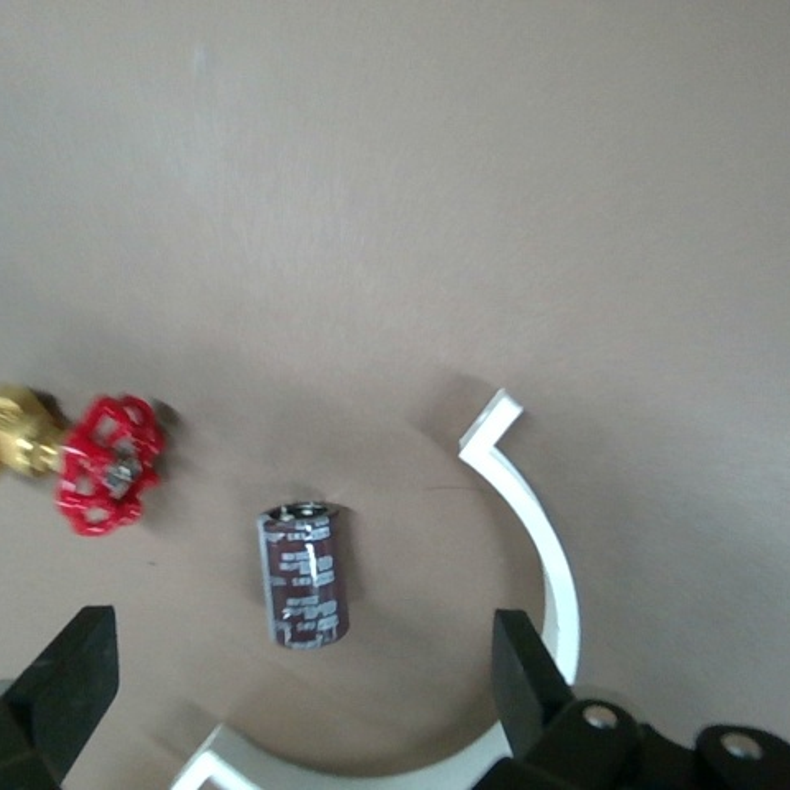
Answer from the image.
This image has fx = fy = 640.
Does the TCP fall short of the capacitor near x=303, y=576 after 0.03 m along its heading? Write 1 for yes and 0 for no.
1
